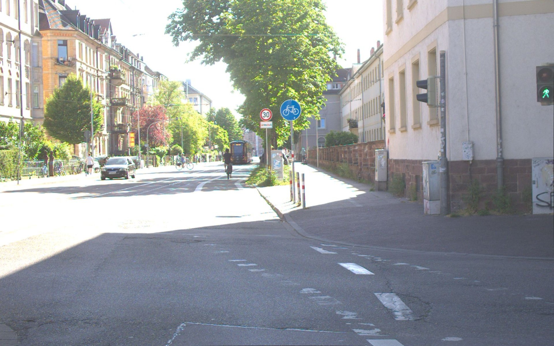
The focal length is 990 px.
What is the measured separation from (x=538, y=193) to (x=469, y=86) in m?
2.49

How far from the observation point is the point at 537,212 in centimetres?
1906

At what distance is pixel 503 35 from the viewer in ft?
63.0

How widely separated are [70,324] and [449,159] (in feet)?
41.3

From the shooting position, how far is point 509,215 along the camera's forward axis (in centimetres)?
1909

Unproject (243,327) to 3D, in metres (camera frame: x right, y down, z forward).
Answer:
(-0.28, 1.38, 8.73)

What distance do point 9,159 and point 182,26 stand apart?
13.0 meters

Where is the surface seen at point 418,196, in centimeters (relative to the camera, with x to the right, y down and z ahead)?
(368, 68, 2537)

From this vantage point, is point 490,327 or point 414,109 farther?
point 414,109

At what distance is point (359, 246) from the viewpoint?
16.8 m

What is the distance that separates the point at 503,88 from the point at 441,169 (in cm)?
207

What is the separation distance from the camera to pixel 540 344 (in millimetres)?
8151

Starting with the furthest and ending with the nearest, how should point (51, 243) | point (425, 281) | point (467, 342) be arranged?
1. point (51, 243)
2. point (425, 281)
3. point (467, 342)

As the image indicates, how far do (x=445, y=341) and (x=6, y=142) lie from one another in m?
62.3

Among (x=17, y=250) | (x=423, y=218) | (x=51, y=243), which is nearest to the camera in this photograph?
(x=17, y=250)

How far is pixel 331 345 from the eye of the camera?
8.01m

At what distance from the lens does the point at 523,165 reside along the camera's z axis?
19.2 metres

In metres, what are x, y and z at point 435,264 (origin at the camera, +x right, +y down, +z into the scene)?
(2.23, 1.31, 13.72)

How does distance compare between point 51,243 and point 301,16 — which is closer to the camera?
point 51,243

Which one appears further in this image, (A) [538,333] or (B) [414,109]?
(B) [414,109]

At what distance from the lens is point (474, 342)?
26.9ft

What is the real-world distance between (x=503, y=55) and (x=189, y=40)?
39328mm

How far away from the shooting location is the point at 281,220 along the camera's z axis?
77.5ft
